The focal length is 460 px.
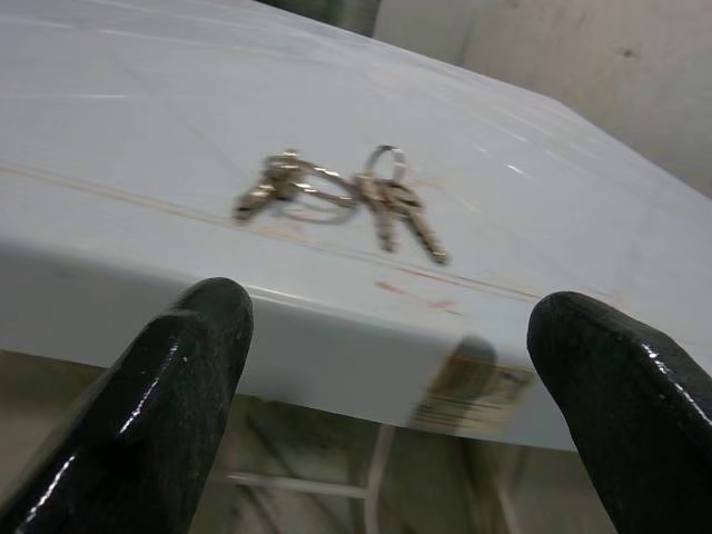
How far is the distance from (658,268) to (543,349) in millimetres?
188

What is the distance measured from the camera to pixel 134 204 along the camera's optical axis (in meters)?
0.14

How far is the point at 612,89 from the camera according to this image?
899mm

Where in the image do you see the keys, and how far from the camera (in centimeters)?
(339, 199), 18.4 centimeters

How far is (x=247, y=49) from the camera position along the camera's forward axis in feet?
1.25

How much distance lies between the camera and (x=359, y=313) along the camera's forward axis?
134mm

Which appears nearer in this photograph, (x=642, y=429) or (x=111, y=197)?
(x=642, y=429)

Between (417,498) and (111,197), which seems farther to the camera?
(417,498)

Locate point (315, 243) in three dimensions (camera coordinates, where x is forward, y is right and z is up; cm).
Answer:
(15.4, -1.5, 0.8)

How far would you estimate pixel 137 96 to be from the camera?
21.5 cm

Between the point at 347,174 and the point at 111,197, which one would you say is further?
the point at 347,174

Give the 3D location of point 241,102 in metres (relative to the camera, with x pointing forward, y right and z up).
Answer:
(0.253, -0.067, 0.094)

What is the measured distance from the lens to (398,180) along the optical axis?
0.22 meters

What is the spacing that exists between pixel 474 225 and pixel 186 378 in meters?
0.17

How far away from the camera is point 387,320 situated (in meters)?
0.14

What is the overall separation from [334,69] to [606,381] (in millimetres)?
405

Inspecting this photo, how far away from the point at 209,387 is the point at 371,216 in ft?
0.38

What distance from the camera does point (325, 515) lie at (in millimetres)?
806
